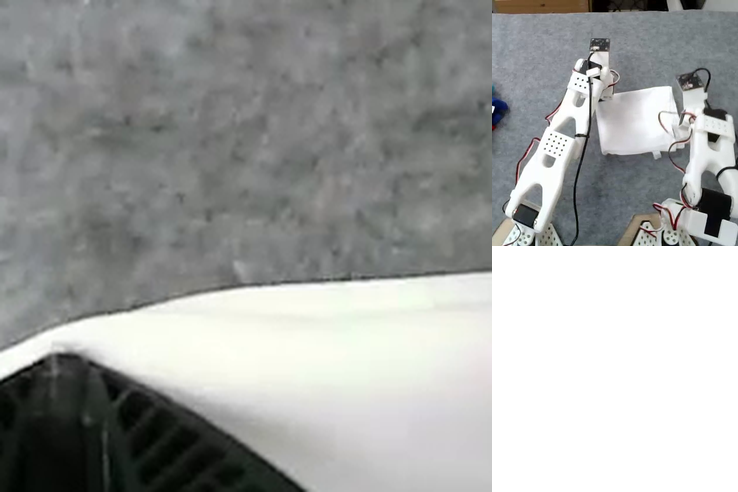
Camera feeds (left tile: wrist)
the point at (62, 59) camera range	11.6 centimetres
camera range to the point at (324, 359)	12.5 centimetres
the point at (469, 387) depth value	12.8 centimetres
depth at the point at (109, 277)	12.3 centimetres
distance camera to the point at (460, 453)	13.0 centimetres
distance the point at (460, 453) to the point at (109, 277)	4.6 centimetres
